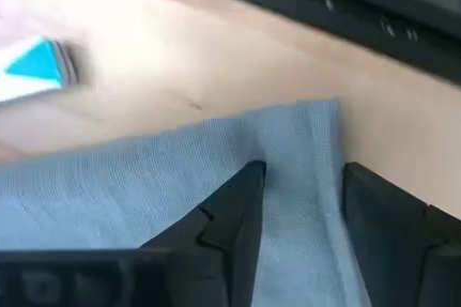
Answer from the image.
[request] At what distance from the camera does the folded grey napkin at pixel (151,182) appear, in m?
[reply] 0.110 m
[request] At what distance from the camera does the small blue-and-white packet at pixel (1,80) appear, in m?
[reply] 0.108 m
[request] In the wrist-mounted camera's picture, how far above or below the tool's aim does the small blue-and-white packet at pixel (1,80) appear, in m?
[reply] 0.030 m up
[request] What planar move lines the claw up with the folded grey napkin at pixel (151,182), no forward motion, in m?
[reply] 0.051 m to the left; 0.001 m down
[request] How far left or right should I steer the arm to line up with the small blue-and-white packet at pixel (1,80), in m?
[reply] 0.097 m to the left
